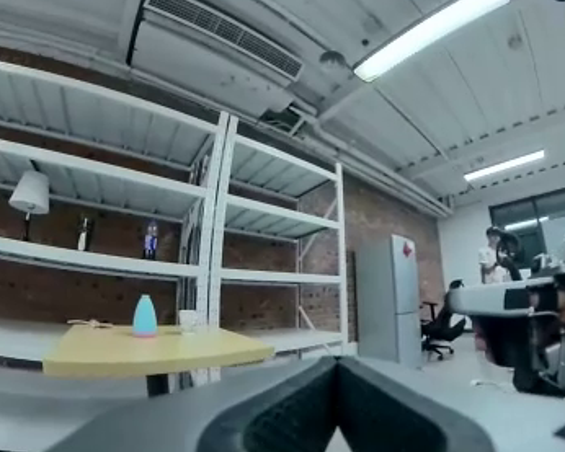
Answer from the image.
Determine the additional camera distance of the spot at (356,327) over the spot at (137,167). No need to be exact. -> 0.8 m
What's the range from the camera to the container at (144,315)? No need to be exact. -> 0.8 m
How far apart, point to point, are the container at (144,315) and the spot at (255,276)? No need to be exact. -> 0.7 m
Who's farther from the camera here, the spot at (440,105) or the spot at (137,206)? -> the spot at (440,105)
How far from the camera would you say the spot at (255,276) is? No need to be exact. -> 1.4 m
